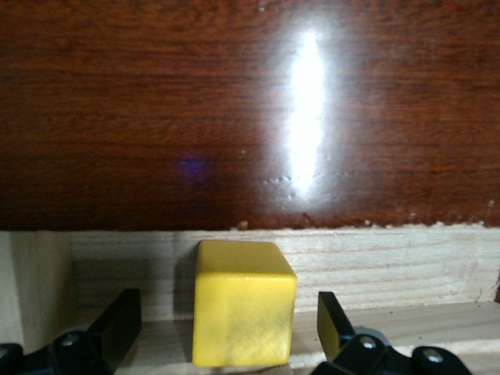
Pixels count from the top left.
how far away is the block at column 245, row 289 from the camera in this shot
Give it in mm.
144 millimeters from the camera.
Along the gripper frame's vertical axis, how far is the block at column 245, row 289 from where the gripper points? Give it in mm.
A correction of 14 millimeters up.
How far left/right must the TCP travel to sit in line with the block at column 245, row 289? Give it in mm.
8 millimeters to the right, more or less.
